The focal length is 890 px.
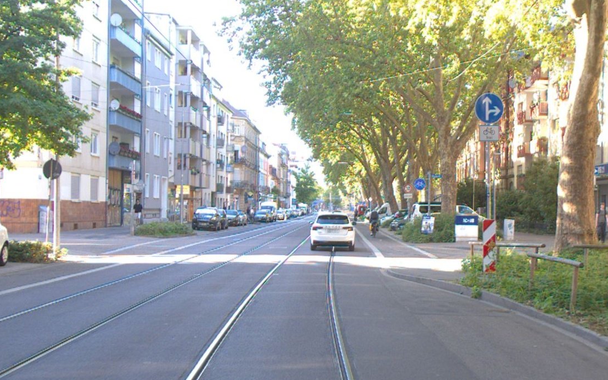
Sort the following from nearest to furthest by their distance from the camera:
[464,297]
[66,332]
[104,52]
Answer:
[66,332]
[464,297]
[104,52]

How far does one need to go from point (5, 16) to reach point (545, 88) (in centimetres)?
5237

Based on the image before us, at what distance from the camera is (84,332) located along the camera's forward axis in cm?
1143

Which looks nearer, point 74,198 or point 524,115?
point 74,198

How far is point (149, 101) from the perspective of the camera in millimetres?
72021

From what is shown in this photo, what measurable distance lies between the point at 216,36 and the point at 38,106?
24.1m

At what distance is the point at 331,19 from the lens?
4943cm

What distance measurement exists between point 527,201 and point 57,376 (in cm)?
5899

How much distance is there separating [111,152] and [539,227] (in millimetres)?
28670

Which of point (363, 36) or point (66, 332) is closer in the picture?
point (66, 332)

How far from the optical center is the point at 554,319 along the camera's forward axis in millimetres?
13403

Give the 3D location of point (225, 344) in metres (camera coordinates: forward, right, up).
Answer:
(10.36, -0.90, -1.70)

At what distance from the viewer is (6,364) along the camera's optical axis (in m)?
9.01

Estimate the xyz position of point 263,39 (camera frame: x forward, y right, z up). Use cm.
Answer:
(4987, -221, 796)

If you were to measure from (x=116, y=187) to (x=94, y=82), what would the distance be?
8.69m

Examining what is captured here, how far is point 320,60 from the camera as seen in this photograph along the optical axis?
156 feet

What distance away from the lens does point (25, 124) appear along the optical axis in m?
25.9

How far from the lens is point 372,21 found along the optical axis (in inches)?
1798

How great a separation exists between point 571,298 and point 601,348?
132 inches

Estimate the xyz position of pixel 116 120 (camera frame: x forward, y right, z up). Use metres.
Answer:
(59.98, -12.38, 4.38)

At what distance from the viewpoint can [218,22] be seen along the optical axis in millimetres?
49749

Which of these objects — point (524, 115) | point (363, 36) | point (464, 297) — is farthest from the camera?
point (524, 115)
